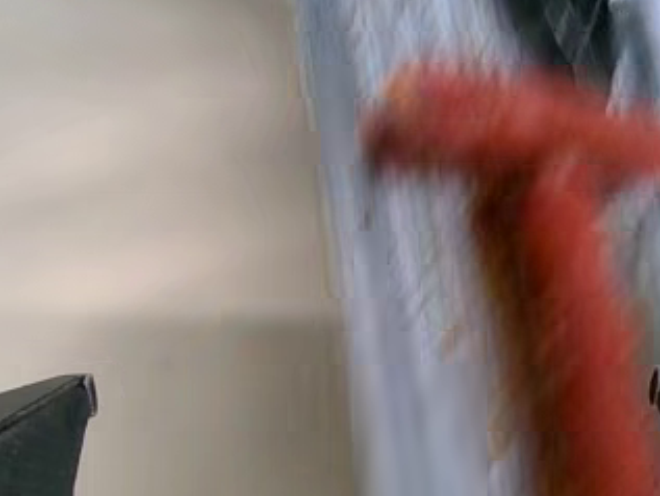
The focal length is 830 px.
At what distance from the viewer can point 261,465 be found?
0.578 ft

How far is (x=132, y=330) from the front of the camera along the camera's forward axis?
177 millimetres

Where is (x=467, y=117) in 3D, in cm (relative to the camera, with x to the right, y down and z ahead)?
(2.5, -2.4, 15.4)

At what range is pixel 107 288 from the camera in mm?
179

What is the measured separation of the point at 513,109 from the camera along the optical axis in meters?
0.160

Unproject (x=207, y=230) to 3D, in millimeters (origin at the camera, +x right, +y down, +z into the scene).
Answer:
(-30, -4, 200)

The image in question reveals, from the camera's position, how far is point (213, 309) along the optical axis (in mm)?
190

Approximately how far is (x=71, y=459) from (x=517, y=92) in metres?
0.109

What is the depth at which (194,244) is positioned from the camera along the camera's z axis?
196mm

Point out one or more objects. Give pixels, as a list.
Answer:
- red sausages [573,332]

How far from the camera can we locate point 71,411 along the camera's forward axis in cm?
9.7

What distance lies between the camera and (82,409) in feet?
0.333
